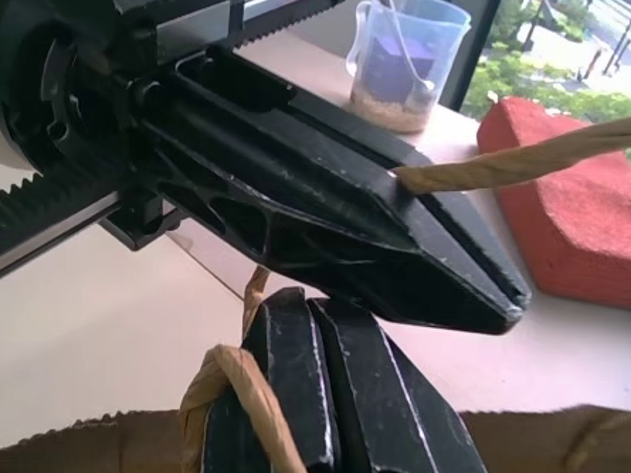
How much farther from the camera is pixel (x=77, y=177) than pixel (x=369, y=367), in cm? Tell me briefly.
Pixel (x=77, y=177) is farther from the camera than pixel (x=369, y=367) by 3.8cm.
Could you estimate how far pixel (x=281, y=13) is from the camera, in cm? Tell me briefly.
The distance between the lens and pixel (x=281, y=13) is 12.9cm.
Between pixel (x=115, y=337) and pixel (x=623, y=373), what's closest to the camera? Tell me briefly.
Of pixel (x=115, y=337) and pixel (x=623, y=373), nearest the camera position is pixel (x=115, y=337).
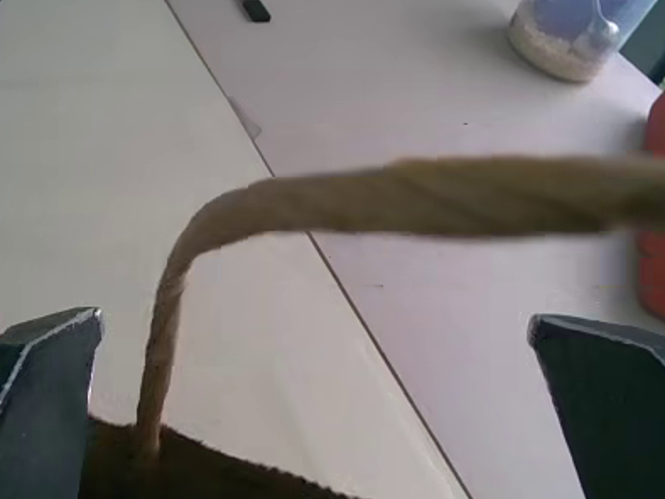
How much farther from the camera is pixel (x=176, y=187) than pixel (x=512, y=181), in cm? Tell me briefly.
Pixel (x=176, y=187) is farther from the camera than pixel (x=512, y=181) by 25.7cm.
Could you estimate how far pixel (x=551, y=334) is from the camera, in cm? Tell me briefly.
The distance between the lens and pixel (x=551, y=334) is 10.3cm.
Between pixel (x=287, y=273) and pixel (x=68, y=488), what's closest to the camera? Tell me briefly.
Of pixel (x=287, y=273) and pixel (x=68, y=488), nearest the camera position is pixel (x=68, y=488).
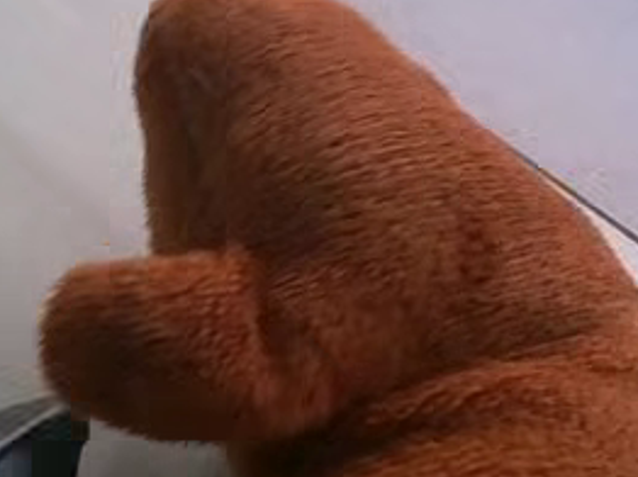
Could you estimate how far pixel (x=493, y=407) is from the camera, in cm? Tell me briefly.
The distance between the lens and pixel (x=493, y=407) is 8.2cm.
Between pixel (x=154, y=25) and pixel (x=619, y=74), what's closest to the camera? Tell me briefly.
Of pixel (x=154, y=25) and pixel (x=619, y=74), nearest the camera position is pixel (x=154, y=25).
